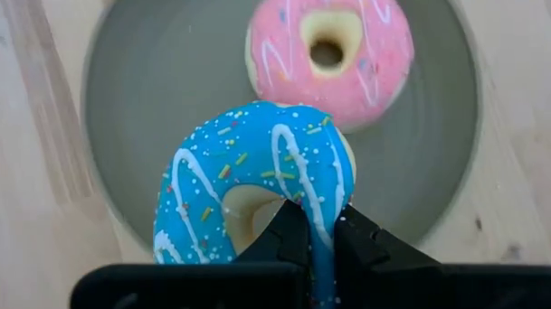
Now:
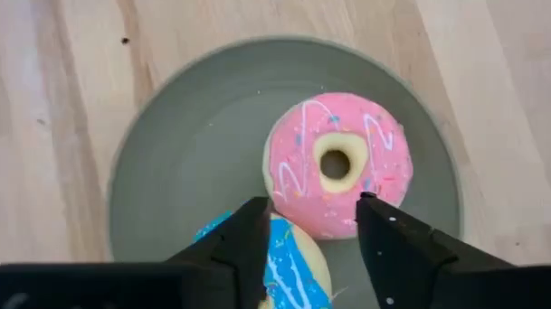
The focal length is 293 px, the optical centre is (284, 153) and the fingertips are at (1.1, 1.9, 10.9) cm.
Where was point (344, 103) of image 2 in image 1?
out of view
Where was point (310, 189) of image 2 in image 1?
[298, 70]
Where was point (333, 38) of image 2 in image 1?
out of view
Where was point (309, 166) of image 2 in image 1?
[296, 46]
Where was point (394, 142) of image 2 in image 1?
[391, 15]
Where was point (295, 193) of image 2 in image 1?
[281, 75]
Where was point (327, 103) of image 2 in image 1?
out of view
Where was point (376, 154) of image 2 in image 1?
[372, 29]
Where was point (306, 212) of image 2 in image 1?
[294, 96]
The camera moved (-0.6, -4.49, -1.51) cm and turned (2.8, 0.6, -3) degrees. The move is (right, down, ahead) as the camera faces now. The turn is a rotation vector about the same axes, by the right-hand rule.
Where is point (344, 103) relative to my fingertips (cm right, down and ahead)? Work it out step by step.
In image 1: out of view, so can't triangulate
Estimated depth ≈ 14.4 cm
Right of the camera = (x - centre x) × depth / focal length = (344 - 284) × 14.4 / 293 = 2.9 cm
Down from the camera = (y - centre y) × depth / focal length = (103 - 153) × 14.4 / 293 = -2.5 cm
Offset = (right, down, depth) - fingertips = (2.9, -2.5, 14.4) - (1.1, 1.9, 10.9) = (1.8, -4.4, 3.5) cm
Is that point where the fingertips would close? no
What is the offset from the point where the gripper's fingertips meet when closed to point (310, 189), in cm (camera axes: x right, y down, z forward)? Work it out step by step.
In image 1: (298, 70)
Lens distortion: small
With the camera's turn undone = (298, 70) rotated by (-2.8, -0.6, 3) degrees = (299, 86)
Shift in y = 86 - 189 = -103 px
Pixels from centre = 86 - 153 = -67 px
Depth = (focal length × move down - pixels from centre × move ahead) / shift = (293 × (-4.49) - (-67) × (-1.51)) / (-103) = (-1315.57 - 101.17) / (-103) = -1416.74 / (-103) = 13.8 cm
Right of the camera = (x - centre x) × depth / focal length = (310 - 284) × 13.8 / 293 = 1.2 cm
Down from the camera = (y - centre y) × depth / focal length = (189 - 153) × 13.8 / 293 = 1.7 cm
Offset = (right, down, depth) - fingertips = (1.2, 1.7, 13.8) - (1.1, 1.9, 10.9) = (0.1, -0.2, 2.9) cm
Is that point where the fingertips would close? no
